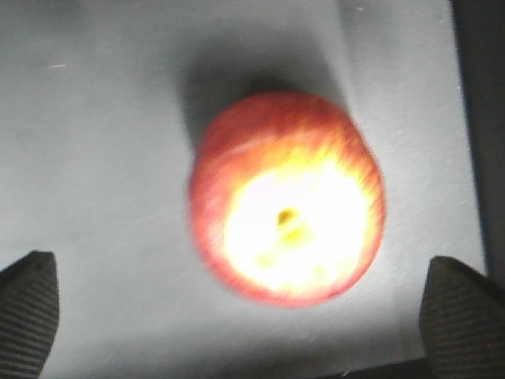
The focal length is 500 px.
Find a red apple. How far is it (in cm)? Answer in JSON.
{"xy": [287, 197], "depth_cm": 16.5}
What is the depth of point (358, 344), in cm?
25.8
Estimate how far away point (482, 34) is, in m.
0.197
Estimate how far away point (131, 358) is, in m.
0.268
